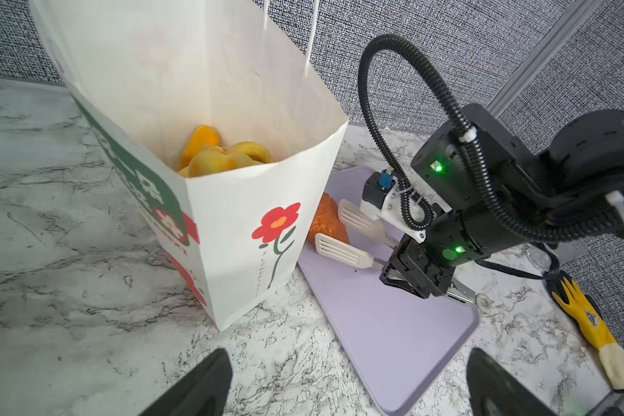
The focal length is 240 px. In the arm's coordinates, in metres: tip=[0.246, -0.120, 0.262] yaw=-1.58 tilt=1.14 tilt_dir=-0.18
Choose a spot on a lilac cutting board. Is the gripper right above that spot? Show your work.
Lilac cutting board: at (402, 334)
Going straight down, the gripper lands at: (267, 400)
Offset right in the picture ≈ 0.193 m
Offset up in the picture ≈ 0.083 m
Picture right, in the arm's axes = (cos(yaw), sin(yaw)) = (cos(-1.58), sin(-1.58)) = (-0.009, -1.000)
Picture up, in the arm's axes = (-sin(yaw), cos(yaw)) = (1.000, -0.009)
Move = offset right × picture right + offset up × picture up = 0.193 × (-0.009, -1.000) + 0.083 × (1.000, -0.009) = (0.081, -0.194) m
Goal = tip + move = (0.246, -0.120) + (0.081, -0.194) = (0.327, -0.314) m
Distance to move = √(0.081² + (-0.194)²) = 0.210 m
Lined up (within 0.02 m)? 0.210 ≥ 0.02, so no
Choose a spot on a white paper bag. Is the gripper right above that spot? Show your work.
White paper bag: at (163, 67)
Going straight down, the gripper lands at: (267, 400)
Offset right in the picture ≈ -0.168 m
Offset up in the picture ≈ 0.247 m
Picture right, in the arm's axes = (cos(yaw), sin(yaw)) = (cos(-1.58), sin(-1.58)) = (-0.009, -1.000)
Picture up, in the arm's axes = (-sin(yaw), cos(yaw)) = (1.000, -0.009)
Move = offset right × picture right + offset up × picture up = -0.168 × (-0.009, -1.000) + 0.247 × (1.000, -0.009) = (0.249, 0.166) m
Goal = tip + move = (0.246, -0.120) + (0.249, 0.166) = (0.495, 0.046) m
Distance to move = √(0.249² + 0.166²) = 0.299 m
Lined up (within 0.02 m)? 0.299 ≥ 0.02, so no
